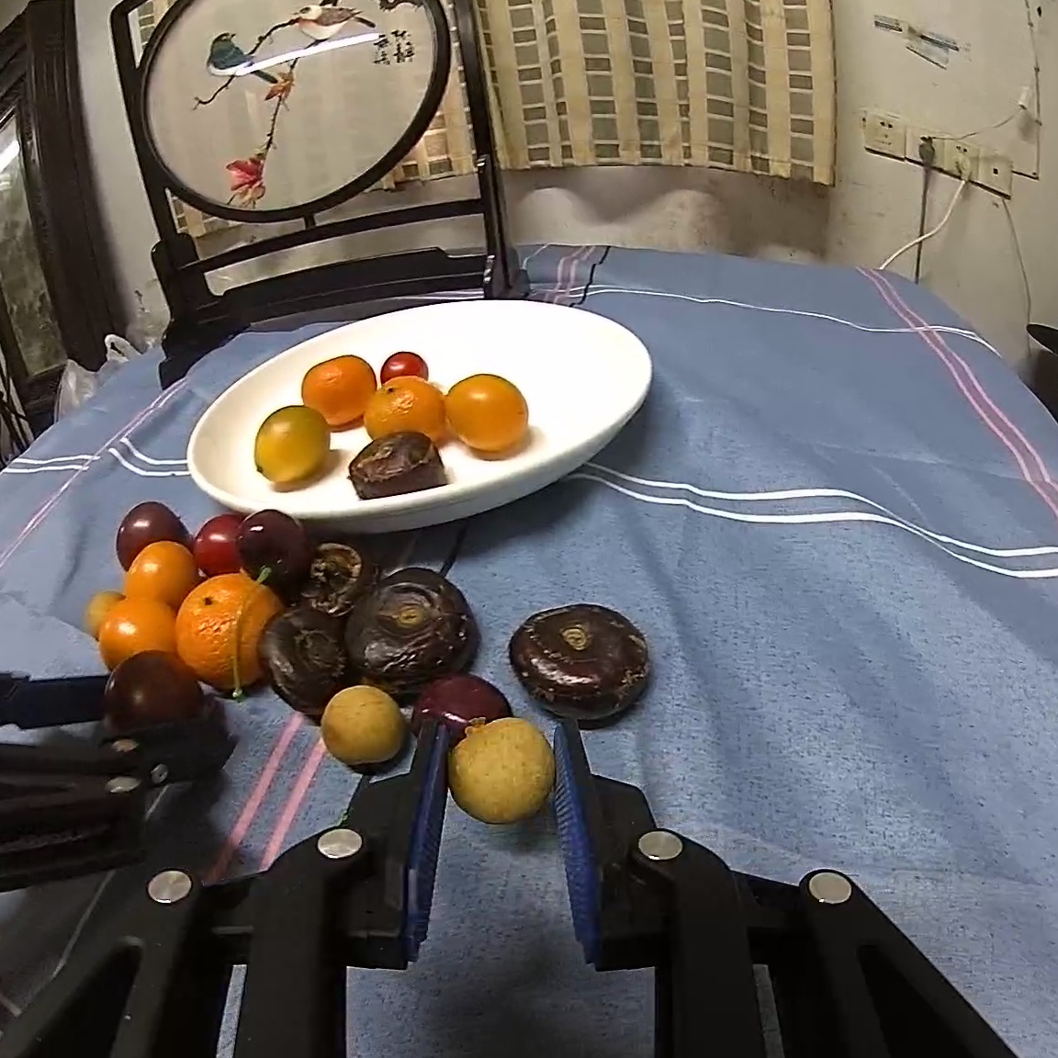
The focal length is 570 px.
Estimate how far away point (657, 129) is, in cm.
72.3
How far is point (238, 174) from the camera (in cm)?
36.7
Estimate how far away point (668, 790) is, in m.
0.145
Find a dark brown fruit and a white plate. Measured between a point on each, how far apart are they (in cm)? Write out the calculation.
Dark brown fruit: at (581, 659), depth ≈ 16.3 cm
White plate: at (581, 369), depth ≈ 31.2 cm
Gap across the image ≈ 15.3 cm
Depth gap = 31.2 - 16.3 = 14.9 cm
Distance = sqrt(gap across the image^2 + depth gap^2) = sqrt(15.3^2 + 14.9^2) = 21.4 cm
